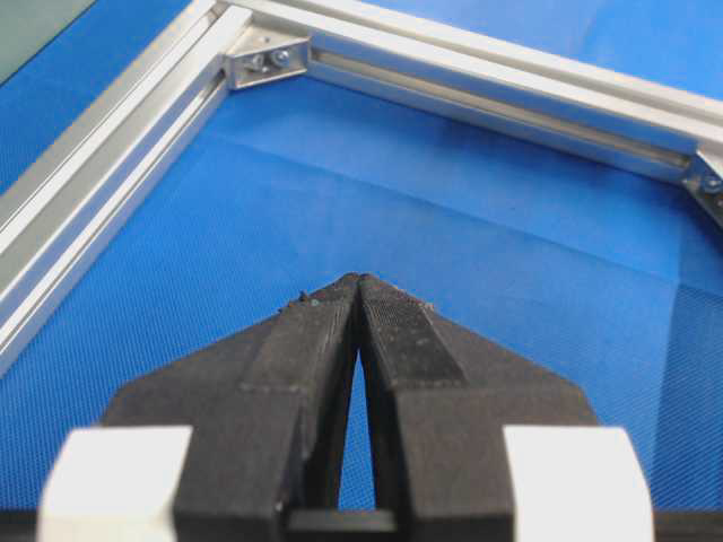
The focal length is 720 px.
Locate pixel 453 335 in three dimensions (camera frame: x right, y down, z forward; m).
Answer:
(0.015, 0.010, 0.101)

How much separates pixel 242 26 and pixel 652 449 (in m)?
0.252

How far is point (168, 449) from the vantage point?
6.8 cm

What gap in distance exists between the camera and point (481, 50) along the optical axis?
0.328 m

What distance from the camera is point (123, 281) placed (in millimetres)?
266

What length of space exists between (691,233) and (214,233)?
198 millimetres

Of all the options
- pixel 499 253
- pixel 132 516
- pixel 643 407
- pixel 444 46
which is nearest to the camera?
pixel 132 516

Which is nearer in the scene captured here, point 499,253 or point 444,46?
point 499,253

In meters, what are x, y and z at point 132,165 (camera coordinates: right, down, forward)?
(-0.085, -0.040, 0.285)

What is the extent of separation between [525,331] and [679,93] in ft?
0.449

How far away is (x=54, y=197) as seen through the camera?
10.23 inches

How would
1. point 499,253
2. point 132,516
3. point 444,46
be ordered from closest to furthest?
point 132,516 → point 499,253 → point 444,46

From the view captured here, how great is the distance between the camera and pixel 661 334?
10.52 inches

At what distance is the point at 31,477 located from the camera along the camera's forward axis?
0.218 metres

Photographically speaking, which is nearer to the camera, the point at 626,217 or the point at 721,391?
the point at 721,391

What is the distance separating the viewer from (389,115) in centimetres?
33.8

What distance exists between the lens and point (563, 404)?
2.86 inches

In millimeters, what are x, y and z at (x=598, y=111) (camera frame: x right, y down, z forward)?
(108, -67, 309)

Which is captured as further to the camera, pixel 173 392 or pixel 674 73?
pixel 674 73

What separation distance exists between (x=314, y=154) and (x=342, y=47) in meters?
0.059

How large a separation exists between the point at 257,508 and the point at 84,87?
31.4 centimetres

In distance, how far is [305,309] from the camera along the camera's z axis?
0.393 feet

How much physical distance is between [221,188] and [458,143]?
10.9 centimetres
